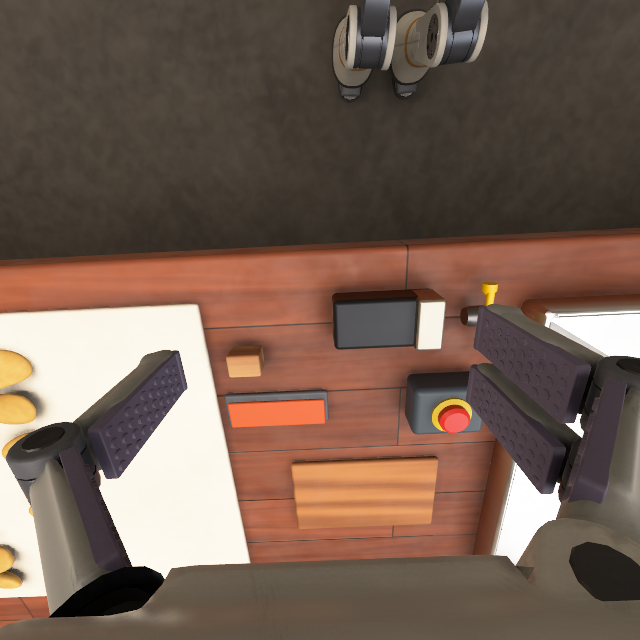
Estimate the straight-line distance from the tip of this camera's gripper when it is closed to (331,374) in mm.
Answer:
285

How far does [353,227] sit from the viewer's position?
1110 mm

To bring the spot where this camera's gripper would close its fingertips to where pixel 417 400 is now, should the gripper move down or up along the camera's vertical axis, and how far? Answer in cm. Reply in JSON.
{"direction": "down", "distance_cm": 8.0}

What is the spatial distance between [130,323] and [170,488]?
0.894 feet

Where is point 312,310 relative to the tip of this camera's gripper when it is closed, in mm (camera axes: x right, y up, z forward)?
(-12, 29, 247)

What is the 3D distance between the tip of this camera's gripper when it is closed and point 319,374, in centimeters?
28.5

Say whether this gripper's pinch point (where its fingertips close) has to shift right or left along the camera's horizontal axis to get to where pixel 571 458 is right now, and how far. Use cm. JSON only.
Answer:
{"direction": "right", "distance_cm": 6.7}

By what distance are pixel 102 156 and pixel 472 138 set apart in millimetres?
1228

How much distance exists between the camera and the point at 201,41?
91.5 centimetres

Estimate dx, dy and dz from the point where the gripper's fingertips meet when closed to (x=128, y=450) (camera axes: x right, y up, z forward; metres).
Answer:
(-0.060, -0.022, -0.037)

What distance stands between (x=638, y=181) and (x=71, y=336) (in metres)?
1.640

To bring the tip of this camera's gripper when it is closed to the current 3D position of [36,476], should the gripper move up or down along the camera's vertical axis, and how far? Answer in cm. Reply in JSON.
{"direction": "down", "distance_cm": 2.0}

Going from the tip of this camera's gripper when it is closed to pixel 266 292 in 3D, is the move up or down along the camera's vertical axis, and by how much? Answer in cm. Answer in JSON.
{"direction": "up", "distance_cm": 5.1}

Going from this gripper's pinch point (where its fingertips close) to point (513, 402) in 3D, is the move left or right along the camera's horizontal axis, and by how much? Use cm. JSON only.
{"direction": "right", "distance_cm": 6.3}

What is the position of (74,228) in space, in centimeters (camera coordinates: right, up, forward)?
(-88.4, 33.0, 110.6)

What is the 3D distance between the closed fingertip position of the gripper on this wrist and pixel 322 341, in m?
0.262

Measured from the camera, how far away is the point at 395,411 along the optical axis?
431 mm

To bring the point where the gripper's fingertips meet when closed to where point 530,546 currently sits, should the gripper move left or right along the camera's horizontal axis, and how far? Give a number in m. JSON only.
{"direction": "right", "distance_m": 0.023}

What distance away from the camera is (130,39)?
91.2cm

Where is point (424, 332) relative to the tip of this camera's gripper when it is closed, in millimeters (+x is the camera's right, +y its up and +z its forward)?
(110, 4, 204)
